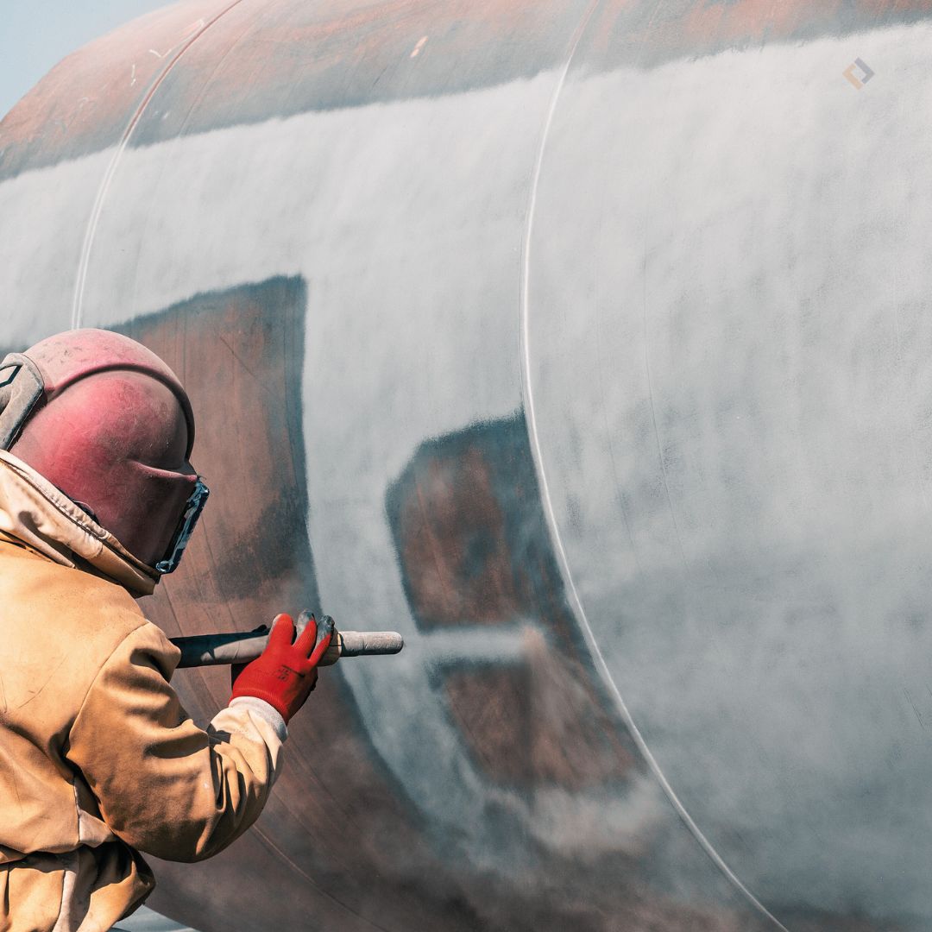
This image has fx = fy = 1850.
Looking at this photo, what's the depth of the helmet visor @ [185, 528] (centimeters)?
300.2 cm
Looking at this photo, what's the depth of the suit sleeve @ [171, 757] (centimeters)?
273.4 cm
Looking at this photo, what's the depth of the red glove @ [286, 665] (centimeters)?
298.7 cm
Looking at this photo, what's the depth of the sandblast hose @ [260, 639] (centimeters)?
303.7 cm
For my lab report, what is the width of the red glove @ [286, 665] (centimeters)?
9.8 cm
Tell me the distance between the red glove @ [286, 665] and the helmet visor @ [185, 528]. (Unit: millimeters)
275 mm
